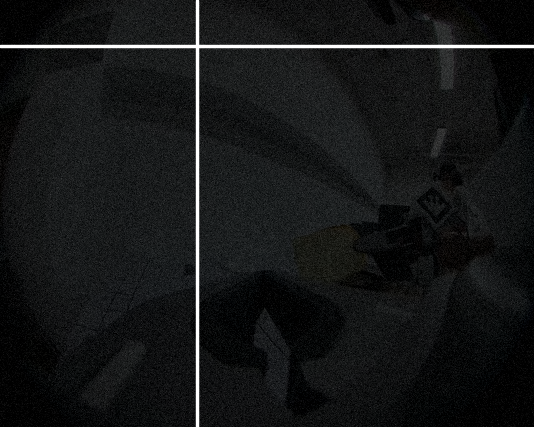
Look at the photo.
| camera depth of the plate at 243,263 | 555 millimetres |
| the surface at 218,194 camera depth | 555 millimetres |
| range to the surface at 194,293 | 67 millimetres |
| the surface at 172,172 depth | 433 millimetres |
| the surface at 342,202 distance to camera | 1301 millimetres |
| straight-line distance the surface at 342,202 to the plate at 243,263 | 1268 millimetres |
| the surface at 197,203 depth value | 506 millimetres |
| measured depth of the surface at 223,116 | 516 millimetres |
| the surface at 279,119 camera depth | 532 millimetres |
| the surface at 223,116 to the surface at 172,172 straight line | 360 millimetres |
